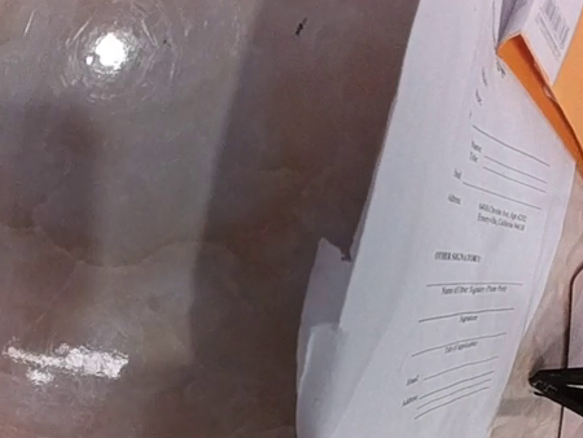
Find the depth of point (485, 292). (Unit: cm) 19.6 cm
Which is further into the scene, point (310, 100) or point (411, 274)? Point (411, 274)
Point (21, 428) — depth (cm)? 11.7 cm
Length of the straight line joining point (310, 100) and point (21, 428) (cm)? 13.8 cm
